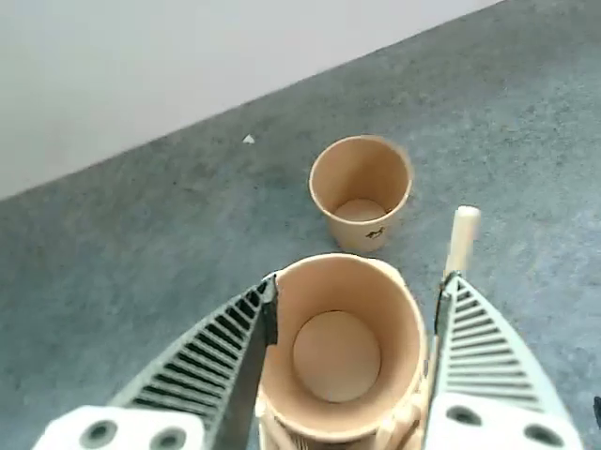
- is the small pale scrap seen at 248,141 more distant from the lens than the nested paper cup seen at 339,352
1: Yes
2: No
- 1
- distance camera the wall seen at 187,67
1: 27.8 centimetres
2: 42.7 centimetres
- 2
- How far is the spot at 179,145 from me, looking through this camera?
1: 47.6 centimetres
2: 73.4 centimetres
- 1
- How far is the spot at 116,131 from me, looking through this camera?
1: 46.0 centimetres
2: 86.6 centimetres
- 1
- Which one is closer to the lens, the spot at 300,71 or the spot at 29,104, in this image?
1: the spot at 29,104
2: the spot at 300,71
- 1
